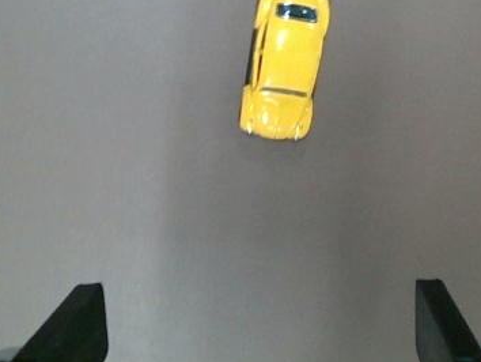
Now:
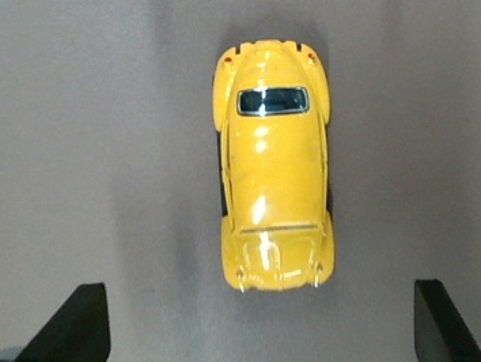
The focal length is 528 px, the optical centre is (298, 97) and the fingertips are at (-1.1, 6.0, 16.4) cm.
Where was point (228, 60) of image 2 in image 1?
out of view
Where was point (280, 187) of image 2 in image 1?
[289, 64]
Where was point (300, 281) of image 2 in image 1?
[285, 135]
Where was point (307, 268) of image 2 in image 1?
[292, 128]
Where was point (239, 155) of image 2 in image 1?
[270, 40]
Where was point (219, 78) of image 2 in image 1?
out of view
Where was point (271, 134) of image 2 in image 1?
[291, 31]
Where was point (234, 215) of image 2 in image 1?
[258, 78]
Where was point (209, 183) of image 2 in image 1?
[239, 64]
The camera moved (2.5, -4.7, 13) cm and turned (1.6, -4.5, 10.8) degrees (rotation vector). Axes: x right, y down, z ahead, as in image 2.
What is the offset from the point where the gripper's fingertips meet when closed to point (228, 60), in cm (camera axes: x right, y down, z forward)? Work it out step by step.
In image 1: out of view, so can't triangulate
Depth: about 21.3 cm
Right of the camera = (x - centre x) * depth / focal length = (228 - 298) * 21.3 / 528 = -2.8 cm
Down from the camera = (y - centre y) * depth / focal length = (60 - 97) * 21.3 / 528 = -1.5 cm
From the fingertips = (right, down, depth) - fingertips = (-2.8, -1.5, 21.3) - (-1.1, 6.0, 16.4) = (-1.7, -7.5, 4.9) cm
Would the fingertips close on that exact spot? no
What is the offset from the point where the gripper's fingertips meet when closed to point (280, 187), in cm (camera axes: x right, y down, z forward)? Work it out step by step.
In image 1: (289, 64)
Lens distortion: small
Corrected for the turn = (289, 64) rotated by (-1.6, 4.5, -10.8) degrees = (326, 77)
Shift in y = 77 - 187 = -110 px
Pixels from centre = 77 - 97 = -20 px
Depth = (focal length * move down - pixels from centre * move ahead) / shift = (528 * (-4.7) - (-20) * 13) / (-110) = (-2481.6 - (-260)) / (-110) = -2221.6 / (-110) = 20.2 cm
Right of the camera = (x - centre x) * depth / focal length = (280 - 298) * 20.2 / 528 = -0.7 cm
Down from the camera = (y - centre y) * depth / focal length = (187 - 97) * 20.2 / 528 = 3.4 cm
From the fingertips = (right, down, depth) - fingertips = (-0.7, 3.4, 20.2) - (-1.1, 6.0, 16.4) = (0.4, -2.6, 3.8) cm
Would the fingertips close on that exact spot? no
